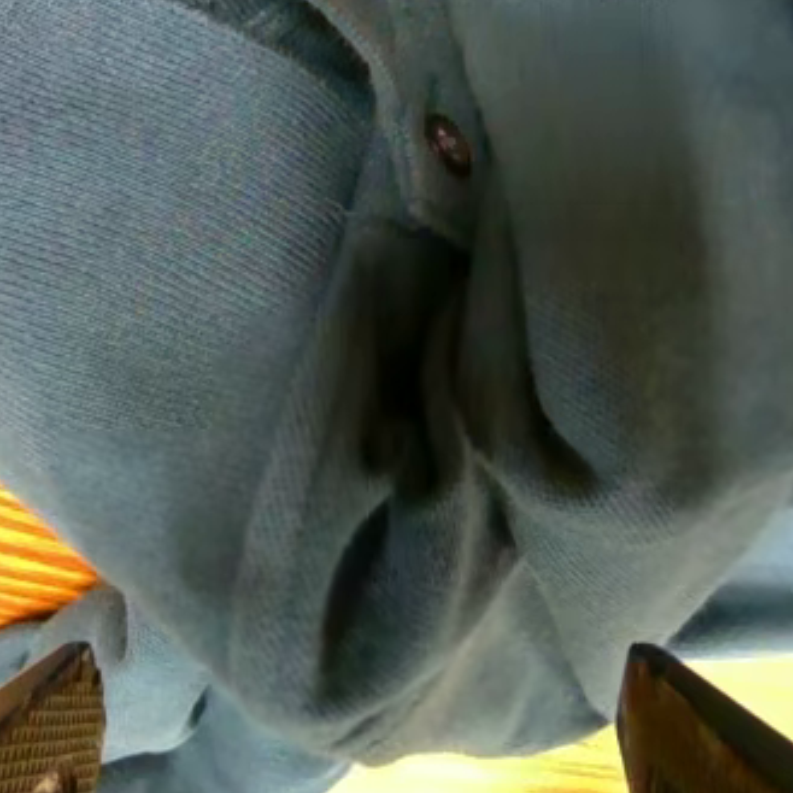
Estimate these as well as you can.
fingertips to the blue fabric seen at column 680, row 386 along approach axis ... 4 centimetres.
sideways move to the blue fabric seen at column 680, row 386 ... 5 centimetres to the right.
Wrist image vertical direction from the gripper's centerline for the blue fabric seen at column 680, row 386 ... Up.
